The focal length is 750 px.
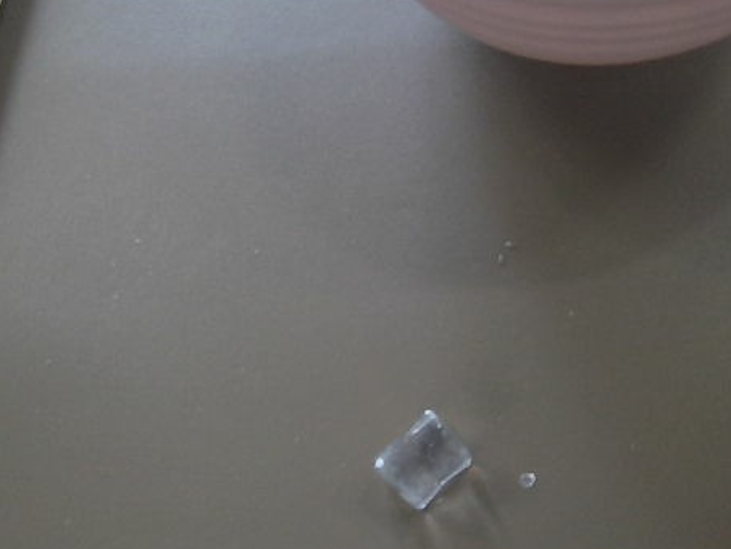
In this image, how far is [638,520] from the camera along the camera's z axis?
0.217 m

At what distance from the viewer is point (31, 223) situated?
0.296 meters

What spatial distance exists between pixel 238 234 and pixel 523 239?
0.337 feet

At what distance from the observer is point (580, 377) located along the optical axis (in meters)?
0.234

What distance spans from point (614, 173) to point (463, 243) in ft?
0.184

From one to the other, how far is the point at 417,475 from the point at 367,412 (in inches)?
1.02

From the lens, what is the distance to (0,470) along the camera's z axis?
0.265 metres

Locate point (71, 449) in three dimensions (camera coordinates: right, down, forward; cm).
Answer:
(-10.1, 6.1, 26.2)

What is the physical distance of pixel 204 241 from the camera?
0.278m

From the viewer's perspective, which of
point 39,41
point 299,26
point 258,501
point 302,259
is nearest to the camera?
point 258,501

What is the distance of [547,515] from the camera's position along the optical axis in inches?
8.75

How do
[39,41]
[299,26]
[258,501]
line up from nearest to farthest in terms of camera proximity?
[258,501], [299,26], [39,41]

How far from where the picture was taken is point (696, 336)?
0.755 ft

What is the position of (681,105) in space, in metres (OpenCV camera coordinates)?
(0.109, -0.058, 0.257)

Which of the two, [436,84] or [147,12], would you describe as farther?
[147,12]

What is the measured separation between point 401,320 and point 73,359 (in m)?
0.120

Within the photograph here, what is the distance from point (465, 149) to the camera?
0.882ft

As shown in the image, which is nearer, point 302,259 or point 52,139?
point 302,259

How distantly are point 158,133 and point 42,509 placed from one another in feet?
0.474

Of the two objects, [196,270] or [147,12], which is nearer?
[196,270]

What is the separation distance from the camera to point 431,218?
0.861 feet

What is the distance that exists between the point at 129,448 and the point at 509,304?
13.7cm

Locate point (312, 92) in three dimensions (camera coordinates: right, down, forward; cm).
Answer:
(-2.0, -7.0, 29.1)
